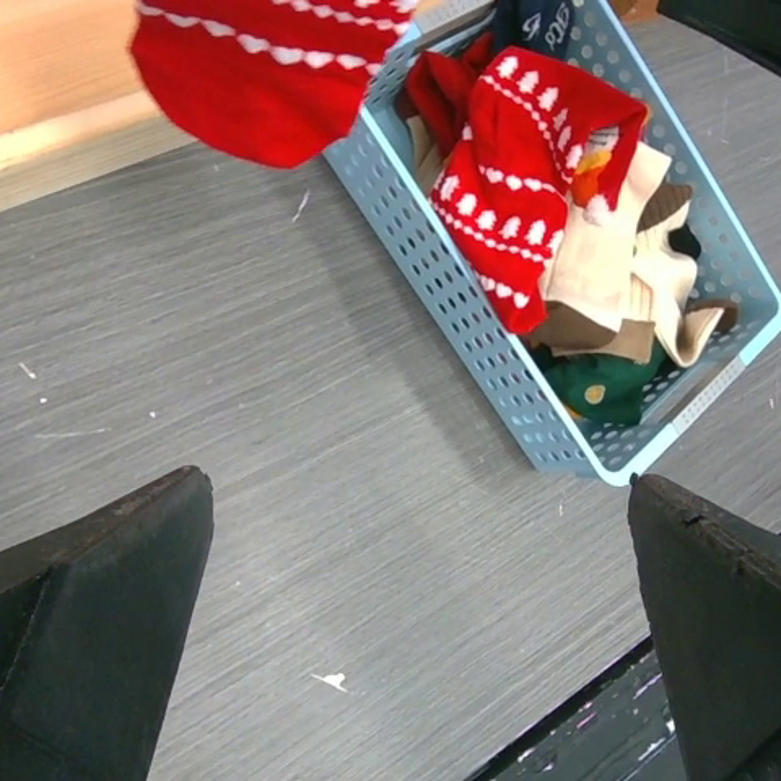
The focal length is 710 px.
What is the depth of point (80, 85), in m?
0.40
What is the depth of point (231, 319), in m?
0.42
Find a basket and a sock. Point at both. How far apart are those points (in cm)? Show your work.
Basket: at (604, 451), depth: about 45.0 cm
Sock: at (542, 104), depth: about 39.4 cm
Offset in the image plane: about 20.5 cm
Depth offset = 45.0 - 39.4 = 5.6 cm
Total distance = sqrt(offset in the image plane^2 + depth offset^2) = sqrt(20.5^2 + 5.6^2) = 21.3 cm
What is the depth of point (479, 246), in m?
0.39
